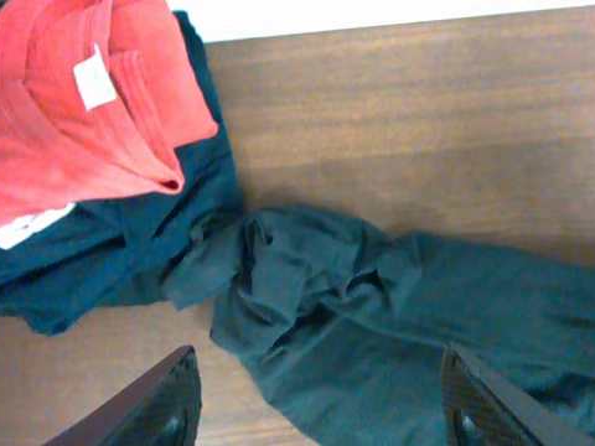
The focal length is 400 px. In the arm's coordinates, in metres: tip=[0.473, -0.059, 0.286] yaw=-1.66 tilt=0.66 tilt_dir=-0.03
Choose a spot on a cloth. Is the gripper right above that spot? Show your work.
Cloth: at (345, 304)
Spot straight below the gripper: (334, 322)
Offset right in the image ≈ 0.010 m
Offset up in the image ≈ 0.016 m
Image right, in the arm's axes = (cos(yaw), sin(yaw)) = (cos(-1.66), sin(-1.66)) = (-0.089, -0.996)
Image up, in the arm's axes = (-sin(yaw), cos(yaw)) = (0.996, -0.089)
Move = offset right · image right + offset up · image up = 0.010 · (-0.089, -0.996) + 0.016 · (0.996, -0.089) = (0.015, -0.011) m
Goal = tip + move = (0.473, -0.059) + (0.015, -0.011) = (0.488, -0.070) m
Distance to move = √(0.015² + (-0.011)²) = 0.019 m
Lined up (within 0.02 m)? 0.019 < 0.02, so yes
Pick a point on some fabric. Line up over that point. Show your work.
Fabric: at (34, 154)
Spot straight below the gripper: (334, 322)
Offset right in the image ≈ -0.222 m
Offset up in the image ≈ 0.121 m
Image right, in the arm's axes = (cos(yaw), sin(yaw)) = (cos(-1.66), sin(-1.66)) = (-0.089, -0.996)
Image up, in the arm's axes = (-sin(yaw), cos(yaw)) = (0.996, -0.089)
Move = offset right · image right + offset up · image up = -0.222 · (-0.089, -0.996) + 0.121 · (0.996, -0.089) = (0.140, 0.210) m
Goal = tip + move = (0.473, -0.059) + (0.140, 0.210) = (0.613, 0.151) m
Distance to move = √(0.140² + 0.210²) = 0.252 m
Lined up before moving (within 0.02 m)? 0.252 ≥ 0.02, so no
